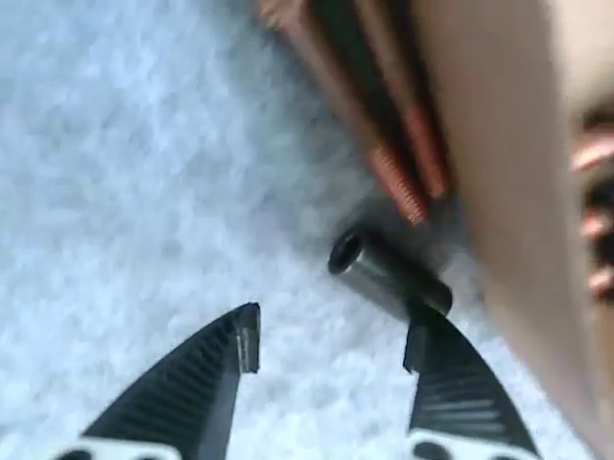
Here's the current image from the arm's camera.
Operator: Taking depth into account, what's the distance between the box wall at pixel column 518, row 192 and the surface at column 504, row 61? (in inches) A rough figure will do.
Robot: 1
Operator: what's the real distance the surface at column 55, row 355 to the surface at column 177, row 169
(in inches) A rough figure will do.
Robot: 3
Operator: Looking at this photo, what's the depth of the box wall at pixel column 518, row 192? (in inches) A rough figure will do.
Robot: 3
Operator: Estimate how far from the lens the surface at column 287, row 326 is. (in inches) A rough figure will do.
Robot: 6
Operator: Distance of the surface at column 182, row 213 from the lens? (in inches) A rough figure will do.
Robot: 5
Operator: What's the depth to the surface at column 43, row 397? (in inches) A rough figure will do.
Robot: 6
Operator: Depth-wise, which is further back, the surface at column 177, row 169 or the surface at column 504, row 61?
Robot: surface at column 177, row 169
